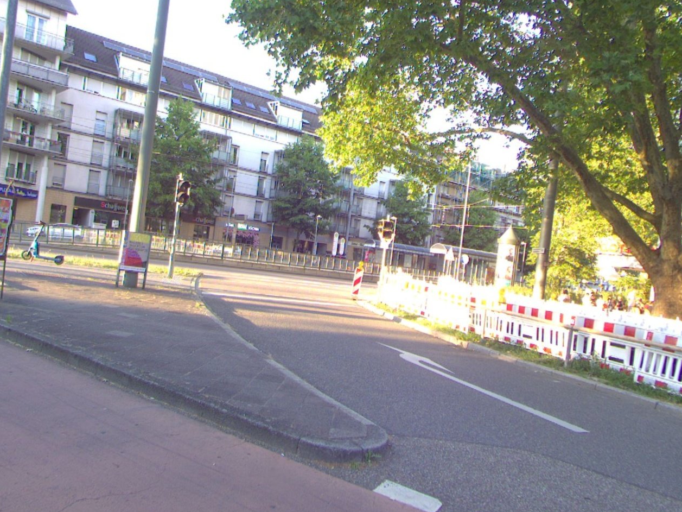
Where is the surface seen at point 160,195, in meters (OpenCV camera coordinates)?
(-16.37, -5.23, 47.90)

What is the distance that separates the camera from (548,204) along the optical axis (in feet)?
68.5

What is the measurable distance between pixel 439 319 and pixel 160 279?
8882 millimetres

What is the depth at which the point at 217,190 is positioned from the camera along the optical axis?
51.1 m

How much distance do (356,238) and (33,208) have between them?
125ft

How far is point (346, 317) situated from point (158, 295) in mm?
5093

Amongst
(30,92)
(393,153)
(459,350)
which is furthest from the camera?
(30,92)

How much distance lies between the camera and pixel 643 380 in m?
9.22

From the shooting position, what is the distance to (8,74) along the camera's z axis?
25.7 feet

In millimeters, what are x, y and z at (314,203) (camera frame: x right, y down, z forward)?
(-2925, -5403, 57127)

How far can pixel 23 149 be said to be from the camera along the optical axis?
4406 cm

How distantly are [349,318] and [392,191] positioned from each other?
2455 inches

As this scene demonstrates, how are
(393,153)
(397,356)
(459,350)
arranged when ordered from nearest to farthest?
(397,356)
(459,350)
(393,153)

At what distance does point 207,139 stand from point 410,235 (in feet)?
88.4

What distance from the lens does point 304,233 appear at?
61414 millimetres

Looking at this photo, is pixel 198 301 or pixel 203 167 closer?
pixel 198 301

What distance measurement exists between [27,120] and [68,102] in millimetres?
4981

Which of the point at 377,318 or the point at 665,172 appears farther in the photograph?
the point at 665,172

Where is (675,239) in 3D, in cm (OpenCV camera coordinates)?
(966, -45, 1587)

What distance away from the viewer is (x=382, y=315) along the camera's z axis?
1691 cm

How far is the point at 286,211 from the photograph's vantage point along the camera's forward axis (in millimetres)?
57597

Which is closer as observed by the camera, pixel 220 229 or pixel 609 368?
pixel 609 368

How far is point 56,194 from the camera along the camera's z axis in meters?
49.1
